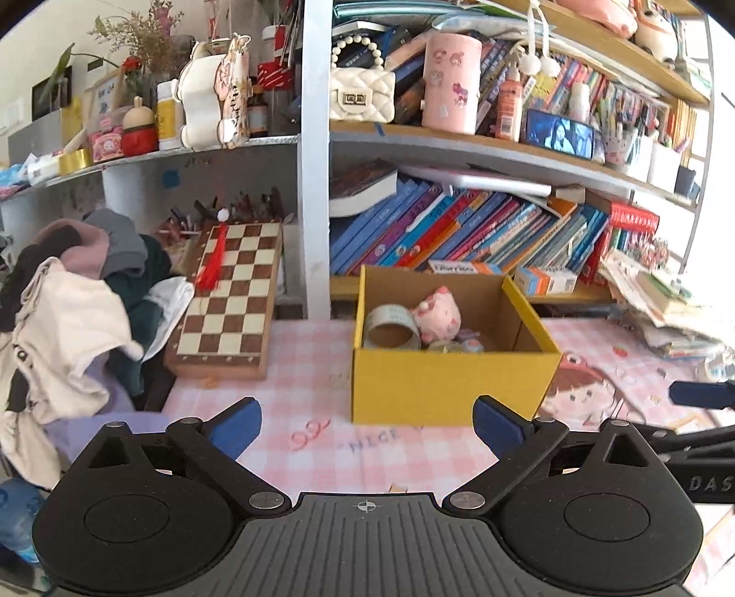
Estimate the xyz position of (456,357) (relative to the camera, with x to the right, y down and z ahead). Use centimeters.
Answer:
(9.0, 4.1, 34.2)

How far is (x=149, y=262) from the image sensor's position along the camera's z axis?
48.5 cm

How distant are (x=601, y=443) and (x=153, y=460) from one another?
12.4 cm

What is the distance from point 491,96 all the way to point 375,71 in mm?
230

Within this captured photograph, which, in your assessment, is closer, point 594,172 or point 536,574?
point 536,574

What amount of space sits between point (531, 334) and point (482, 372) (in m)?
0.13

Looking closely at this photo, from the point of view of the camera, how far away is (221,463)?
0.233 ft

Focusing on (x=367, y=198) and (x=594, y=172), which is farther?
(x=594, y=172)

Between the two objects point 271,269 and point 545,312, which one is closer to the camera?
point 271,269

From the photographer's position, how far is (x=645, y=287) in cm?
56.9

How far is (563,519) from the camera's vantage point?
4.8cm

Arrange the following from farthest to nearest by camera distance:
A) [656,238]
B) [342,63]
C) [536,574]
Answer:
[656,238] > [342,63] > [536,574]

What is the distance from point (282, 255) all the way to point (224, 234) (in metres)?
0.13

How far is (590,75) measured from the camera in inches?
18.03

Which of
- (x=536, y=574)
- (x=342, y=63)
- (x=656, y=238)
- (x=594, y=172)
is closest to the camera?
(x=536, y=574)

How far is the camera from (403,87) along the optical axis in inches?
18.96

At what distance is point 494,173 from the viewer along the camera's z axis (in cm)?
60.0

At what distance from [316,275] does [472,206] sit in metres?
0.32

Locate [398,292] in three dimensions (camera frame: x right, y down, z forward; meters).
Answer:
(0.047, -0.039, 0.540)

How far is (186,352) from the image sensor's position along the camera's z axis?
424mm

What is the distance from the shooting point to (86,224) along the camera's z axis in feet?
1.41

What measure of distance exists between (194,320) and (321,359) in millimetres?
200

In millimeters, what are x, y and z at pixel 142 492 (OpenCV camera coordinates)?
(-48, 37, 54)
